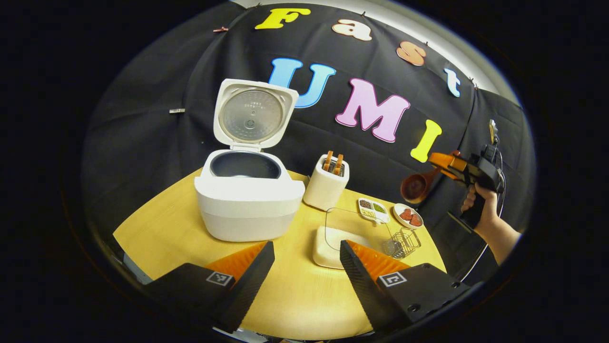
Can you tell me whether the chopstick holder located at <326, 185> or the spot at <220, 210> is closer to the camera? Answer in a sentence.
Measured from the camera, the closer of the chopstick holder located at <326, 185> and the spot at <220, 210> is the spot at <220, 210>.
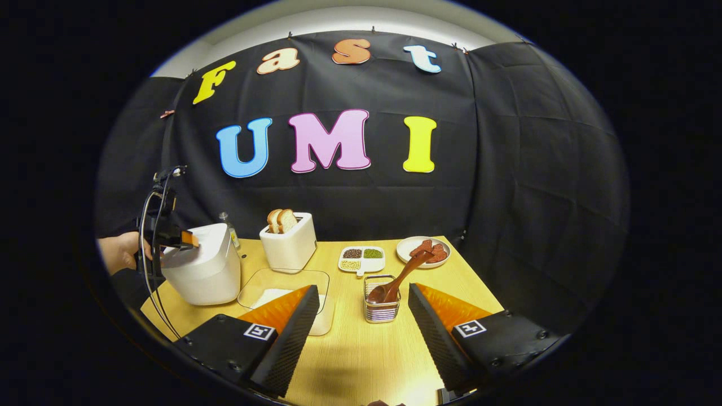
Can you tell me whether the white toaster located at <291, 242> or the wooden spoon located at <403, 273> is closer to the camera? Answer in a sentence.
Measured from the camera, the closer of the white toaster located at <291, 242> and the wooden spoon located at <403, 273> is the wooden spoon.
